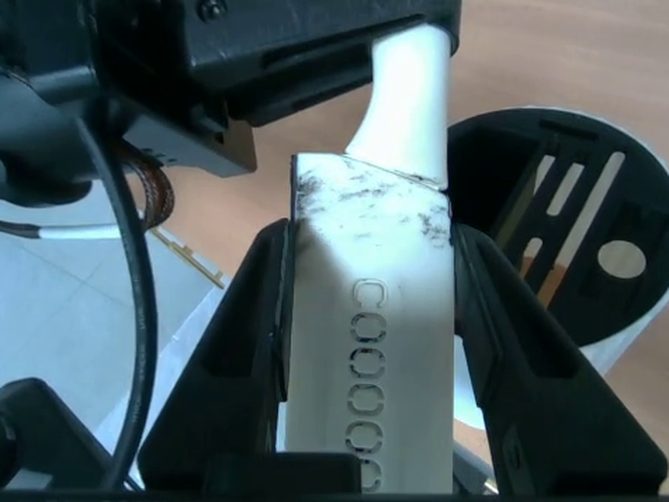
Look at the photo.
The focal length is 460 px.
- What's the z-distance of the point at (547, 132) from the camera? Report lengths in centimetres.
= 24.7
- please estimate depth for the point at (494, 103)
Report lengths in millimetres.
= 510
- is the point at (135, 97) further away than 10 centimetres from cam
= Yes.
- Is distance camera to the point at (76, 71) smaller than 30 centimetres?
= Yes.
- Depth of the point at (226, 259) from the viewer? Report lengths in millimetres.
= 509
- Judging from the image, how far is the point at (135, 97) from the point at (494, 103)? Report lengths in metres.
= 0.454
